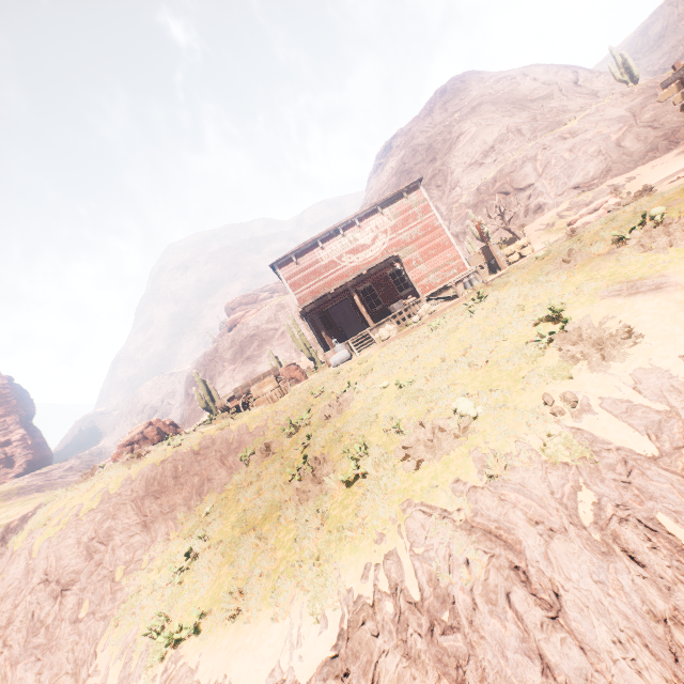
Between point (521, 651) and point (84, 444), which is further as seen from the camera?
point (84, 444)

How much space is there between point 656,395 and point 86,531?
591 inches

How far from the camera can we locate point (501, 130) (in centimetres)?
4109

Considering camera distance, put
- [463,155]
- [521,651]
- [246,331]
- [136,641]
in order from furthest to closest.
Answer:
[246,331] → [463,155] → [136,641] → [521,651]

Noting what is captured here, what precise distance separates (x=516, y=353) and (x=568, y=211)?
2195cm

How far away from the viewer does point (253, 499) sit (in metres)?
9.87

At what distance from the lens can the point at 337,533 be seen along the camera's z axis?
20.5 feet

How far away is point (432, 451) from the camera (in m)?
6.11

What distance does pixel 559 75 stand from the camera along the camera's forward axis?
155 feet

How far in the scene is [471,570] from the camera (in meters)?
4.62

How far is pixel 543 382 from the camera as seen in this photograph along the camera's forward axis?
6.42 meters

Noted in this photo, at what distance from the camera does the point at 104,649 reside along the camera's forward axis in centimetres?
810

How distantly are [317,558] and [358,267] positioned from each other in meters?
16.6

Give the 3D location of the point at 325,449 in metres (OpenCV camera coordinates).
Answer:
(-0.47, 3.07, 9.77)

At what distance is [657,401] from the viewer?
4945mm

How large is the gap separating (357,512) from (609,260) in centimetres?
891

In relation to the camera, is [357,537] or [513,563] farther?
[357,537]

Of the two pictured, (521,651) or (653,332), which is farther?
(653,332)

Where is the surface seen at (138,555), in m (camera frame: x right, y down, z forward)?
(-6.17, 6.46, 10.37)

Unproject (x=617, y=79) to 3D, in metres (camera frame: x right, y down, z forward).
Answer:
(23.79, -22.68, 29.56)

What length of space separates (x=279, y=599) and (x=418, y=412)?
463cm

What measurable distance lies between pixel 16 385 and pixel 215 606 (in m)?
80.3

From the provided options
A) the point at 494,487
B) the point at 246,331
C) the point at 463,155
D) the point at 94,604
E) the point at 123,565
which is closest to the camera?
the point at 494,487
